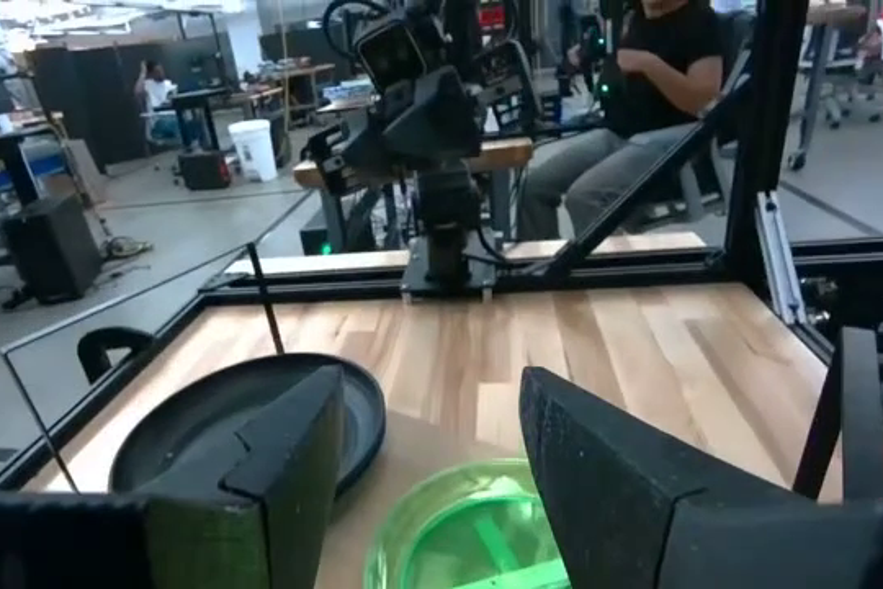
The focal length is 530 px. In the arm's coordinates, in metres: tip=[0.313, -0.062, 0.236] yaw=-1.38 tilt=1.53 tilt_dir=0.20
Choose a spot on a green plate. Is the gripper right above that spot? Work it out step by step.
Green plate: pixel (473, 527)
Where the gripper would land: below the picture
Gap right in the picture ≈ 0.015 m
Gap up in the picture ≈ 0.156 m
Picture right, in the arm's axes = (cos(yaw), sin(yaw)) = (cos(-1.38), sin(-1.38)) = (0.190, -0.982)
Picture up, in the arm's axes = (-sin(yaw), cos(yaw)) = (0.982, 0.190)
Move = gap right * picture right + gap up * picture up = 0.015 * (0.190, -0.982) + 0.156 * (0.982, 0.190) = (0.156, 0.015) m
Target = tip + move = (0.313, -0.062) + (0.156, 0.015) = (0.469, -0.047) m
Length of the move = sqrt(0.156^2 + 0.015^2) = 0.157 m
Lined up (within 0.02 m)? 0.157 >= 0.02, so no
